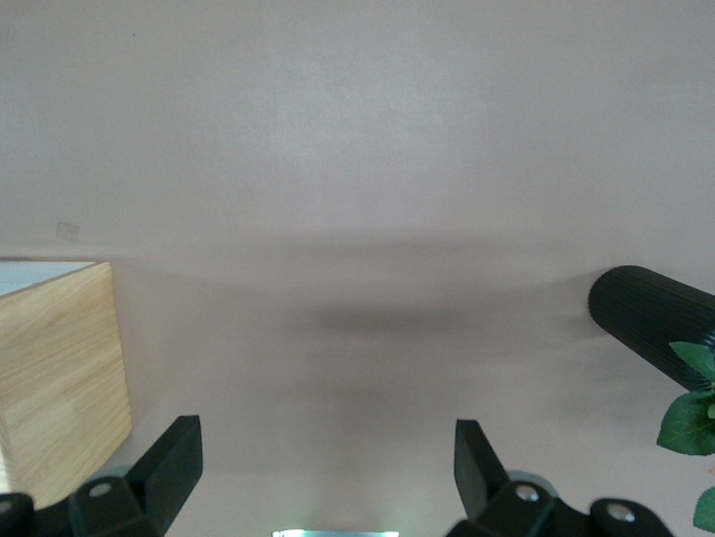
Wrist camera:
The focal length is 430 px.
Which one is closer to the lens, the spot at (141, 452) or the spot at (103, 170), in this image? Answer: the spot at (103, 170)
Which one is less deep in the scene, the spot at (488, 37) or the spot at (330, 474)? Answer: the spot at (488, 37)
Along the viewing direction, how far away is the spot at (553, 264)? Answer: 53.4 centimeters
